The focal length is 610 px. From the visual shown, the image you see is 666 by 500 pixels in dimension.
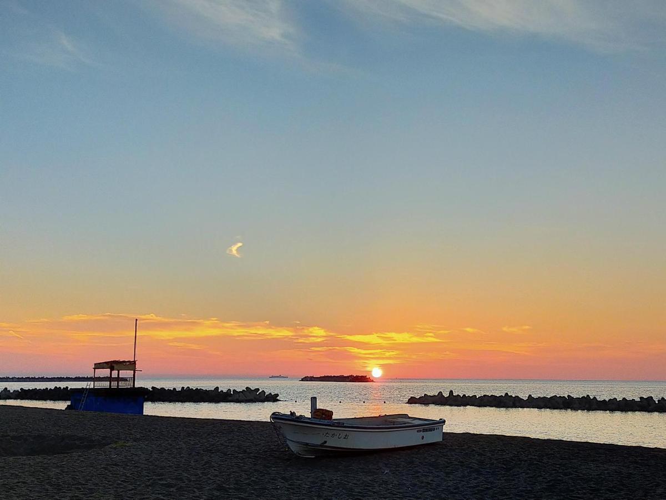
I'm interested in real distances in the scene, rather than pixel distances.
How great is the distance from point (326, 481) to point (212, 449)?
7.21m

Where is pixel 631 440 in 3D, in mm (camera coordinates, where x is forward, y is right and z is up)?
(40594, 19766, -12608)

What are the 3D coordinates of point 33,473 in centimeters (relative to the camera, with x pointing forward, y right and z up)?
(1641, -800, -596)

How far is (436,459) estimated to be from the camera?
790 inches

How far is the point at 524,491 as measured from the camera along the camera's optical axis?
15.2 m

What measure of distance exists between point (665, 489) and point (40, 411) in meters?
35.5

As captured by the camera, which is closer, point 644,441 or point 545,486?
point 545,486

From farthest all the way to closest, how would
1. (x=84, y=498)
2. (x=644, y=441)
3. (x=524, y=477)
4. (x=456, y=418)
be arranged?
1. (x=456, y=418)
2. (x=644, y=441)
3. (x=524, y=477)
4. (x=84, y=498)

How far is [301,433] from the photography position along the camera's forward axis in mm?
19672

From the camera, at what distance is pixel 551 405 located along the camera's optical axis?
74.1 metres

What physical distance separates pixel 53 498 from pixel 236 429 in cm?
1611

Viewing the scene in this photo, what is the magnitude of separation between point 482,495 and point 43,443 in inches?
657

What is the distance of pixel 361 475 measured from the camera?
17500mm

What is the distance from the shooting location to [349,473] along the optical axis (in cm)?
1783

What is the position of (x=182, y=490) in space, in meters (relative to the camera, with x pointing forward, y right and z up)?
(14.89, -3.64, -5.82)

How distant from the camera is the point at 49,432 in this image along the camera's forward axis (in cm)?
2530

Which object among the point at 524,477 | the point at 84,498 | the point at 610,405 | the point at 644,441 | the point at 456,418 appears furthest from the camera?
the point at 610,405

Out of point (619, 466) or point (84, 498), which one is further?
point (619, 466)

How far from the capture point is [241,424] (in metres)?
31.4

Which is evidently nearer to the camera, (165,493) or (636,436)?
(165,493)

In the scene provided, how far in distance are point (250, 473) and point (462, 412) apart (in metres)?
53.8

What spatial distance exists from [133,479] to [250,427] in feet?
46.4

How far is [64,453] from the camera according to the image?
22.1 metres
